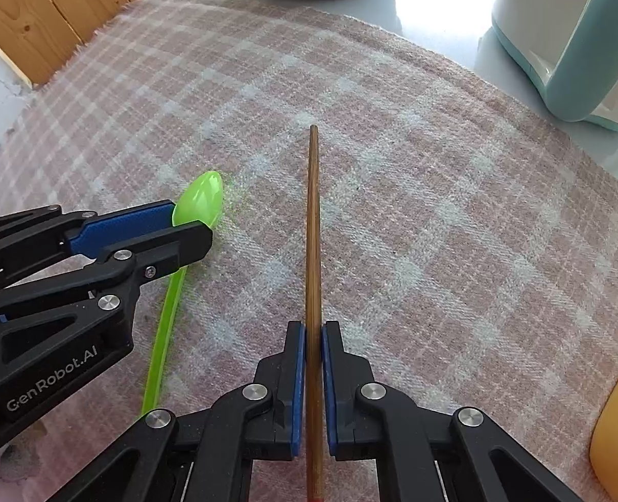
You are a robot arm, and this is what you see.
For this image, determine the depth of point (332, 92).

About 17.8 centimeters.

Camera distance of point (332, 245)?

About 14.9 centimeters.

Tell me if point (82, 143) is nearer to the camera than 50 centimeters.

Yes.

checking depth order, point (121, 419) or point (185, 54) nearer the camera?

Point (121, 419).

point (557, 211) further from lens than point (90, 341)

Yes.

Point (90, 341) is how far from point (82, 143)?

About 22.4 centimeters.

